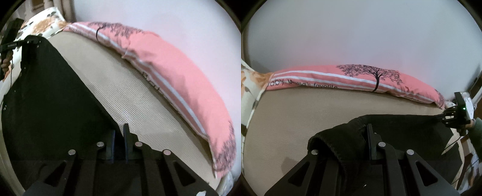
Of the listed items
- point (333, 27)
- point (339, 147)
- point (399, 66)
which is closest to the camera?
point (339, 147)

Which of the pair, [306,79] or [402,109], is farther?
[402,109]

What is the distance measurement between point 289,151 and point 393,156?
211 mm

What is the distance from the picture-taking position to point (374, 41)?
361mm

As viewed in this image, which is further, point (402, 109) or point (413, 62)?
point (413, 62)

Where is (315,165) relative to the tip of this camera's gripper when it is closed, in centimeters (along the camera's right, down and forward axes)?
(-3.5, 1.3, -7.8)

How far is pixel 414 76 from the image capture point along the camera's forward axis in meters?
0.51

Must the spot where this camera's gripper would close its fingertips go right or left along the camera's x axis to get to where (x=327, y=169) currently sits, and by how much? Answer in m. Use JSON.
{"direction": "left", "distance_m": 0.024}

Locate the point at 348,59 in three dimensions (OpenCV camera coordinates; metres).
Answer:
(-0.064, -0.206, 0.420)

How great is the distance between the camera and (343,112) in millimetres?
253

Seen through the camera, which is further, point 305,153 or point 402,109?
point 402,109

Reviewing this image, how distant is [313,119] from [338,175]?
0.626 ft

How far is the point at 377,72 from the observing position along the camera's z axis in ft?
1.03

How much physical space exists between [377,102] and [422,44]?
0.43m

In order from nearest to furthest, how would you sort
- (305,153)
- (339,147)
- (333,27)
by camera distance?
(339,147)
(305,153)
(333,27)

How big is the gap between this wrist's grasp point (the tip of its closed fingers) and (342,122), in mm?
115

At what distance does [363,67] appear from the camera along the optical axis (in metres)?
0.32

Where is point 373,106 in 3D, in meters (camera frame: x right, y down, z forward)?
(0.038, 0.014, 0.303)

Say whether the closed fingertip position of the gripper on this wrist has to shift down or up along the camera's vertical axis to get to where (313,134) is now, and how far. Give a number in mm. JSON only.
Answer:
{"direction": "down", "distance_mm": 42}

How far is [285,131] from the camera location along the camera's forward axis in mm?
160

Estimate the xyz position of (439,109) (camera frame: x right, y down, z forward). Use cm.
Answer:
(59.0, 5.5, 51.9)

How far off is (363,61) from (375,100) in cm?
22.7

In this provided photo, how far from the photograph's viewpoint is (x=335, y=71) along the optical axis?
10.59 inches

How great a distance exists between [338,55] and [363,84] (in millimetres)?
233

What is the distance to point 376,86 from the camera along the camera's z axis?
305 mm

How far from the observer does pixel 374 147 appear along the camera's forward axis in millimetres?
79

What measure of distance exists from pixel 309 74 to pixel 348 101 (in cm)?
14.9
